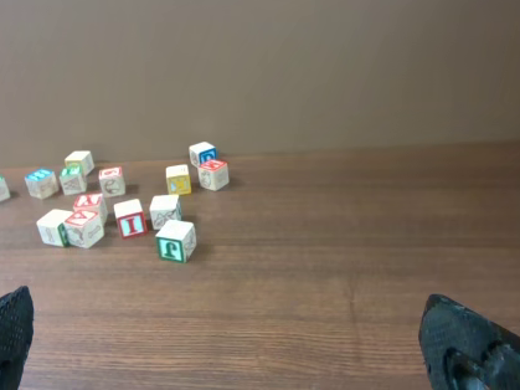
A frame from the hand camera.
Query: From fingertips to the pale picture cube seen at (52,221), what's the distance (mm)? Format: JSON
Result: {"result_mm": 401}
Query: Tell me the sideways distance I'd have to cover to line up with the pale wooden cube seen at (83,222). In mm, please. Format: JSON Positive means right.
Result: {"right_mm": -160}
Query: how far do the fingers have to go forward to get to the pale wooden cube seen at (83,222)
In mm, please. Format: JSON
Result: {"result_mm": 303}
